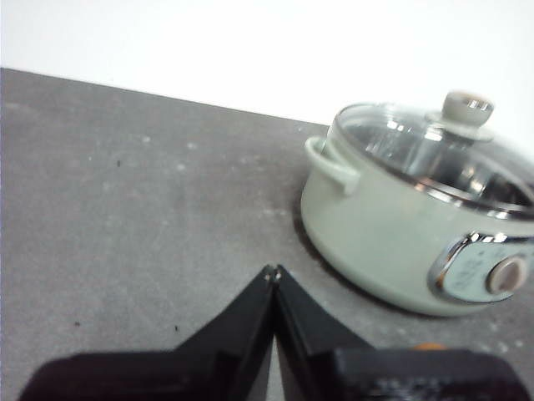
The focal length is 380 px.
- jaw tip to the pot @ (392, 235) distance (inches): 8.9
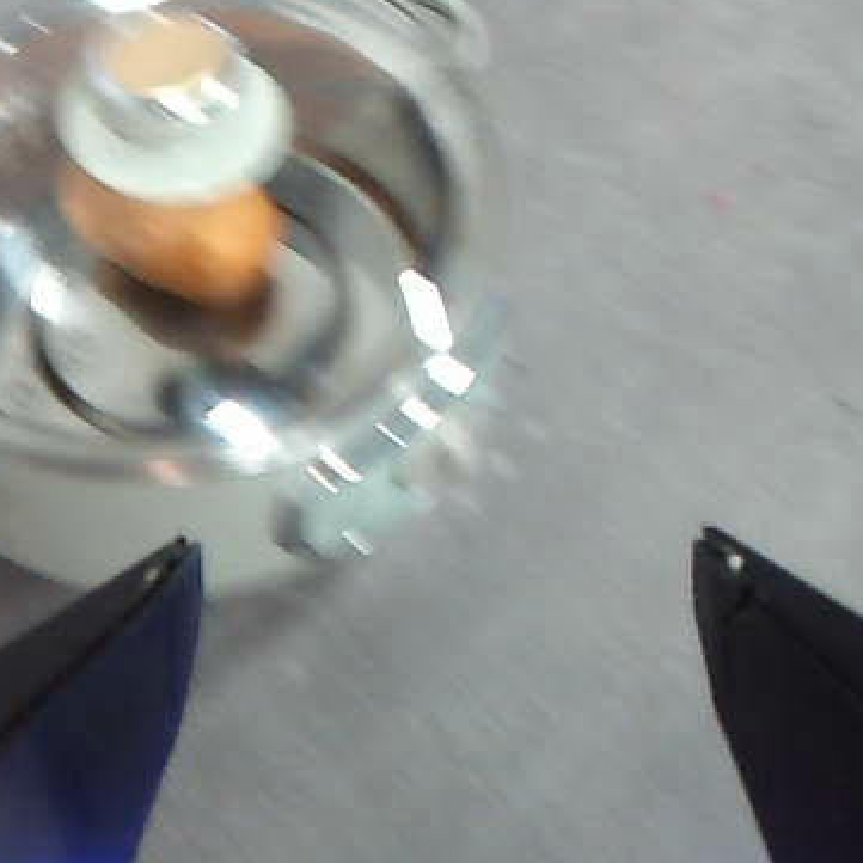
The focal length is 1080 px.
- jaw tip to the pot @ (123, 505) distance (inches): 10.2
